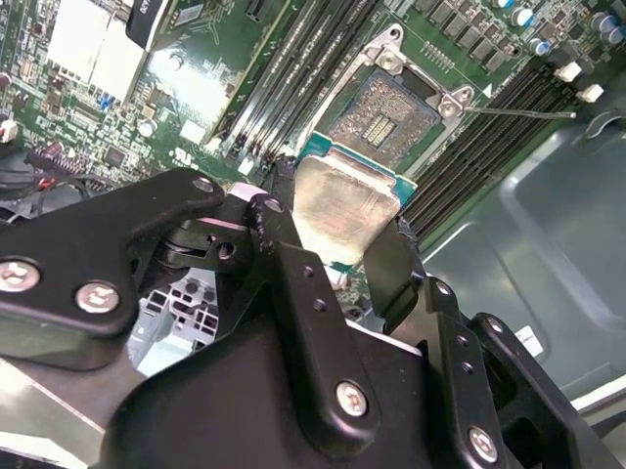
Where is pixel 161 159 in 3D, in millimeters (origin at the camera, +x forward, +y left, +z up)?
(256, 98, 48)

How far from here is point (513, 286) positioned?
21.5 cm

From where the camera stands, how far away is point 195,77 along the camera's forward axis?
0.738 feet

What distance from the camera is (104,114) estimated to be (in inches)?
9.39

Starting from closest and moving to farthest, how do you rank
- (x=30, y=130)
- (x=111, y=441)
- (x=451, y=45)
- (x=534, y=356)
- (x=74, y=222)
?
(x=111, y=441) → (x=74, y=222) → (x=534, y=356) → (x=451, y=45) → (x=30, y=130)

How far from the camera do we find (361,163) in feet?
0.46

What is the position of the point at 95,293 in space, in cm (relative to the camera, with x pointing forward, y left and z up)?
(6.0, 3.4, -1.0)

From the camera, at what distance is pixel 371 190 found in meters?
0.14

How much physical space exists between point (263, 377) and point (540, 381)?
0.236 ft

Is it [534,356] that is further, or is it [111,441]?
[534,356]

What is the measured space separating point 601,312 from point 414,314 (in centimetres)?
11.3

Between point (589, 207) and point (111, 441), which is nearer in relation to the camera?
point (111, 441)

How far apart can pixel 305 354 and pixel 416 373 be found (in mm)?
33

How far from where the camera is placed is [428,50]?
0.702 feet

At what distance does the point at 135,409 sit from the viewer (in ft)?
0.17

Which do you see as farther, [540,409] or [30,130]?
[30,130]

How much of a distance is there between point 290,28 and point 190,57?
0.194 feet

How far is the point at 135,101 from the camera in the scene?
0.766 ft

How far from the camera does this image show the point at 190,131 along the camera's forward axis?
0.24 m

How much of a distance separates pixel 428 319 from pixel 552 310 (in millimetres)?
123

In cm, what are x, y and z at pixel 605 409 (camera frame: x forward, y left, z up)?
(15.1, -11.6, -7.0)

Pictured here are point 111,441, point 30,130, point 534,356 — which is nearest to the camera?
point 111,441

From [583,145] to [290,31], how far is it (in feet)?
0.59
